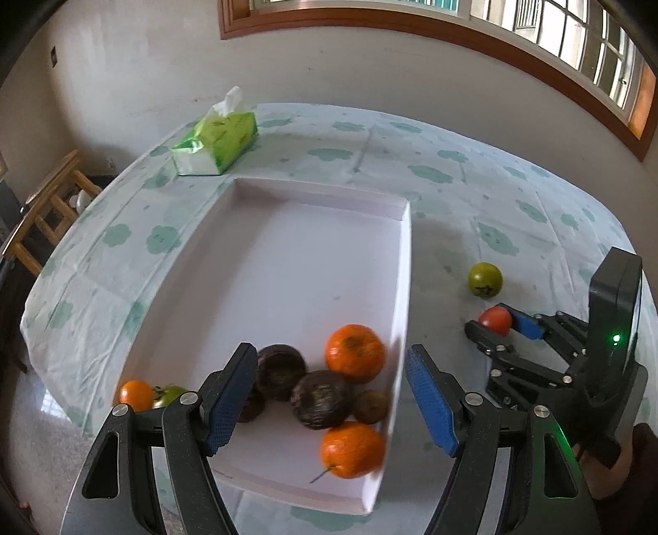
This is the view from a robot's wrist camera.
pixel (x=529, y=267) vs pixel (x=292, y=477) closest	Pixel (x=292, y=477)
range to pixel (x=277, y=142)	40.1 cm
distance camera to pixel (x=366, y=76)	59.3 cm
